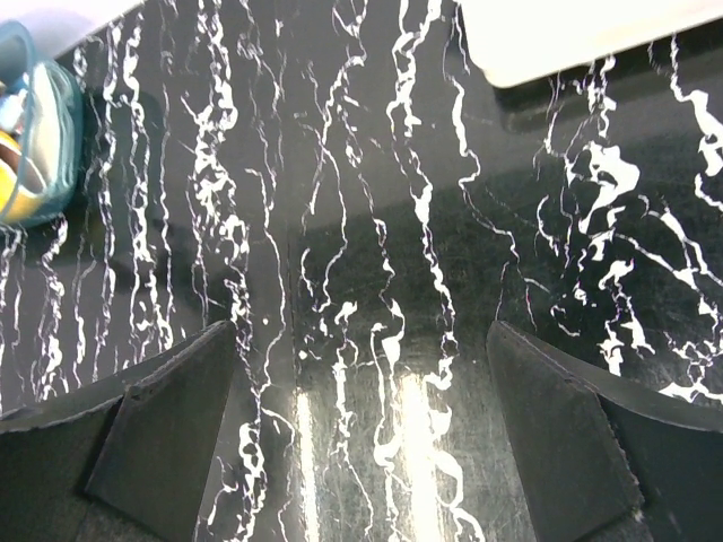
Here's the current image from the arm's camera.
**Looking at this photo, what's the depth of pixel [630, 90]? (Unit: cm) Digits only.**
27.7

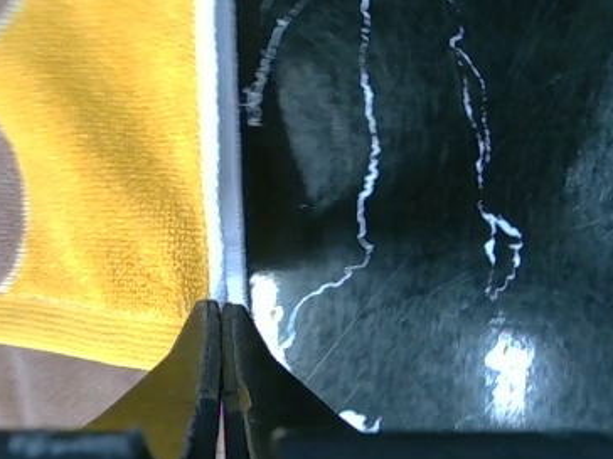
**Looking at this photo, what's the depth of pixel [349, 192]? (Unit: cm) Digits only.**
16.8

